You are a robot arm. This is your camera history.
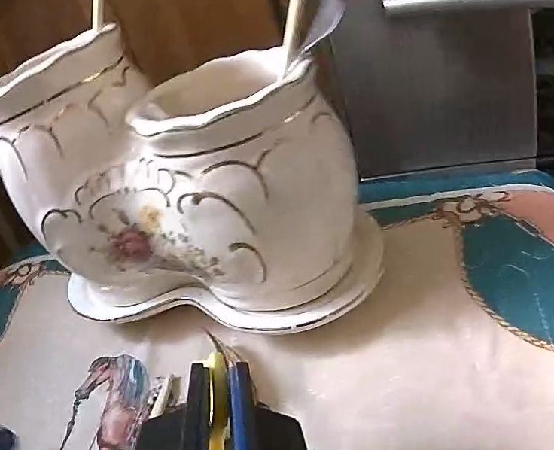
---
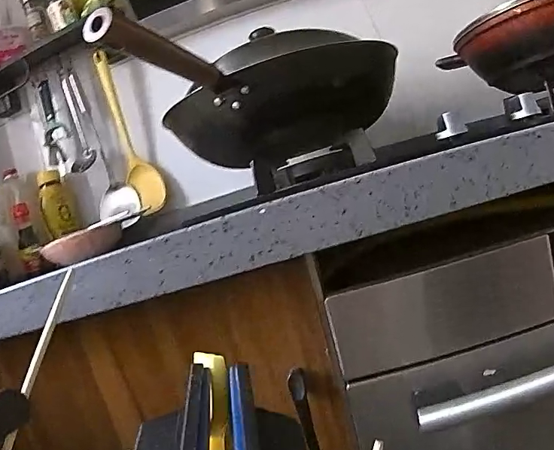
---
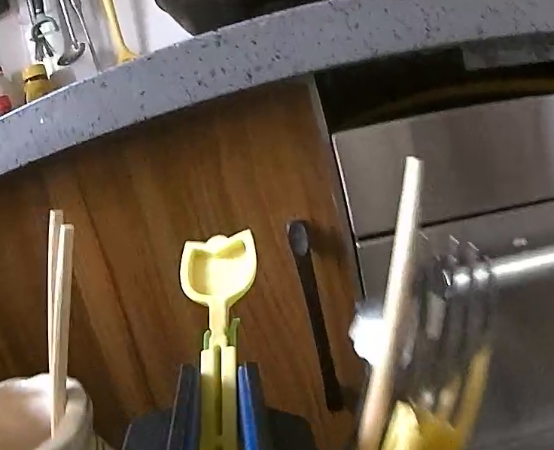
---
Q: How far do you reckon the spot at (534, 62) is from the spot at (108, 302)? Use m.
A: 0.449 metres
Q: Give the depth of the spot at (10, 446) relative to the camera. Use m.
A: 0.131 metres
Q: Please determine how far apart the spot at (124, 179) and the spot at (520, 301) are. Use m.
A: 0.315 metres
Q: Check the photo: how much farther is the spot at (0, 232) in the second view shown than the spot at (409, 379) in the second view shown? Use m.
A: 0.429 metres
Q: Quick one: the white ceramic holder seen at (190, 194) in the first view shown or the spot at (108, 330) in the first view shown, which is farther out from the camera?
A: The spot at (108, 330) in the first view shown
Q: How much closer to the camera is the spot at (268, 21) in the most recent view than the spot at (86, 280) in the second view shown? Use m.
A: 0.081 metres
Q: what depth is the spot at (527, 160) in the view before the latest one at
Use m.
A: 0.311 metres
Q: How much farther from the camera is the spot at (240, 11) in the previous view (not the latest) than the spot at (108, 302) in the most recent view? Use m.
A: 0.552 metres
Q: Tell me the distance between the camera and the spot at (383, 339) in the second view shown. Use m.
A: 0.361 metres
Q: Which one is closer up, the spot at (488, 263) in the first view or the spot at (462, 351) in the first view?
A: The spot at (462, 351) in the first view
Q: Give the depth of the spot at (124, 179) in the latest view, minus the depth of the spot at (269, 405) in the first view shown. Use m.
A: 0.140 metres
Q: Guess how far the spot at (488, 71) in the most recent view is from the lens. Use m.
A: 0.393 metres
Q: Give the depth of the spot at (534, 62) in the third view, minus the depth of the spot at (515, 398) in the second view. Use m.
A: 0.073 metres
